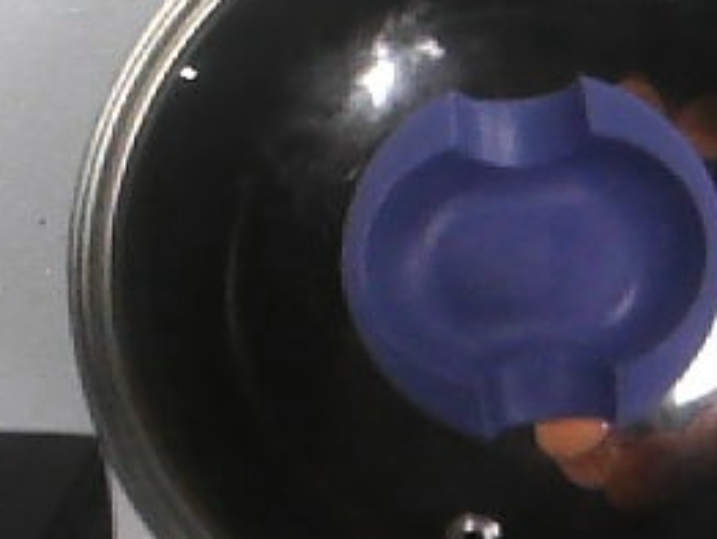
Query: The surface at [666, 192] from the surface at [285, 425], distance (cm)? Return JSON.
Result: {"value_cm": 9.7}
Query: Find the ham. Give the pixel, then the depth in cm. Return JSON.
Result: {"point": null, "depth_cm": null}
